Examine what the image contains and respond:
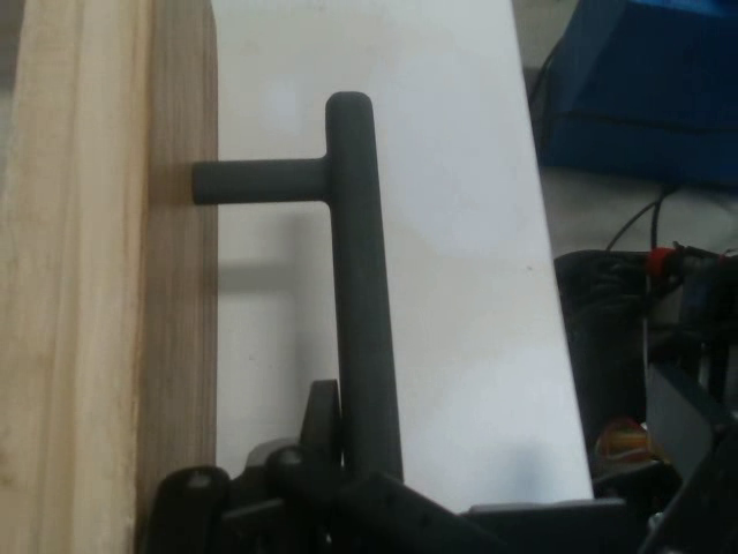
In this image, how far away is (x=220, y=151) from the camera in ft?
0.956

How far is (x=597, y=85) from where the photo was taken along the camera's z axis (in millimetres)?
782

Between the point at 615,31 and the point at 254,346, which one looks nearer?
the point at 254,346

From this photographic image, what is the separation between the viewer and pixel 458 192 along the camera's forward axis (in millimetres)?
292

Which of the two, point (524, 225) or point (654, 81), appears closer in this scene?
point (524, 225)

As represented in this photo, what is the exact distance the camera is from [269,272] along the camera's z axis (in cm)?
27.3

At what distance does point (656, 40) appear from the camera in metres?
0.713

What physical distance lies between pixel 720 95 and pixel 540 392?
0.645m

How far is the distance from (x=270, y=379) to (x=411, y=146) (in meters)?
0.116

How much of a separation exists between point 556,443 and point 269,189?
0.143m

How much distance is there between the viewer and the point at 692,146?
0.853m

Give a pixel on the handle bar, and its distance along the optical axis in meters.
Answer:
(363, 287), 0.180 meters

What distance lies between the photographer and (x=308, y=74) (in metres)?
0.308

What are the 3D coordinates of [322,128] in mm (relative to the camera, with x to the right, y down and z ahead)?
(-20, -63, 299)

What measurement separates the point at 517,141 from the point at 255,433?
6.47 inches

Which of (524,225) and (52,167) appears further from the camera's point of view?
(524,225)

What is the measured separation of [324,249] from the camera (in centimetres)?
27.9

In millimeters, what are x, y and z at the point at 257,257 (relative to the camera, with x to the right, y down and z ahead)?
(-44, -7, 275)
